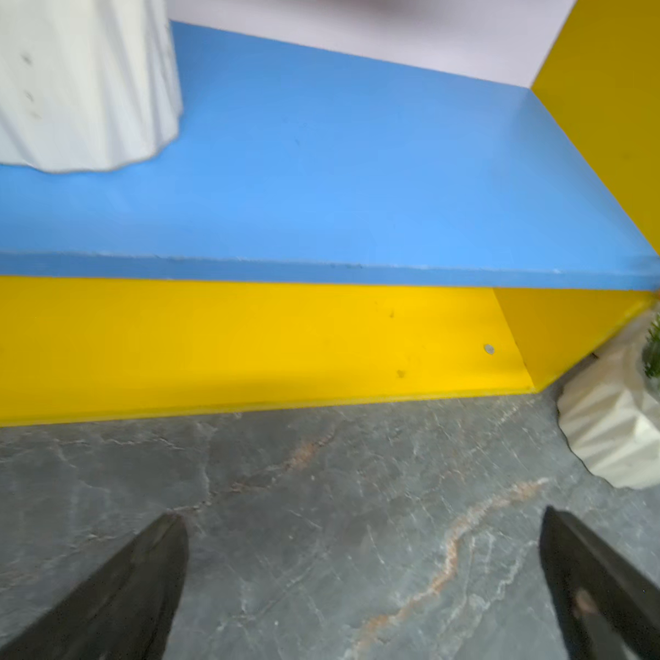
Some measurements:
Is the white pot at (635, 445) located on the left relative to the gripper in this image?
No.
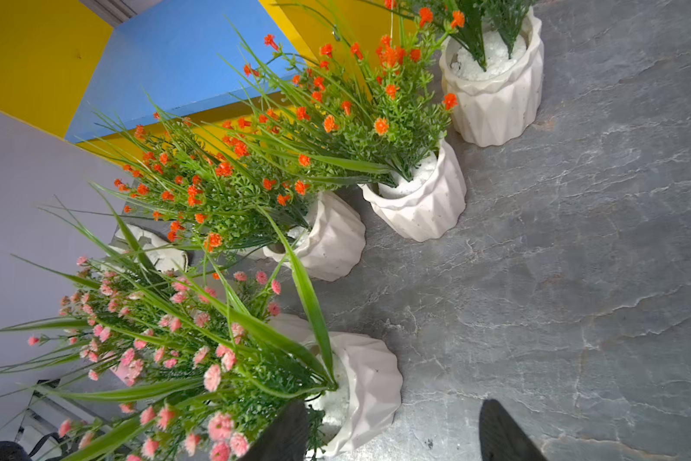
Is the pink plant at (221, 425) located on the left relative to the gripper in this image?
Yes.
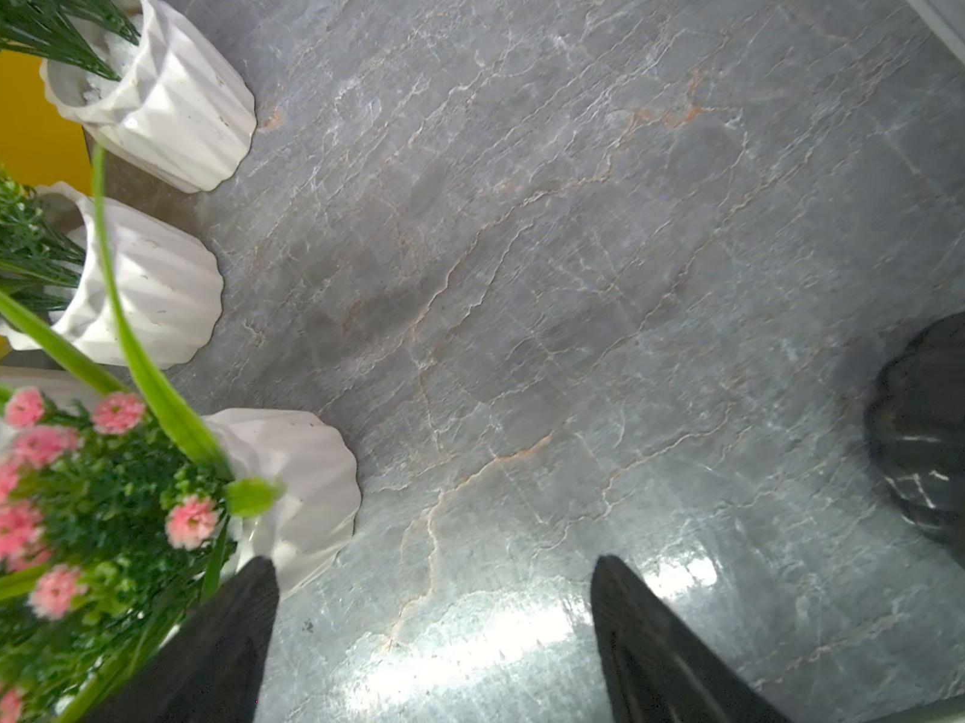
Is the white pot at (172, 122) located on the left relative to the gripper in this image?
Yes.
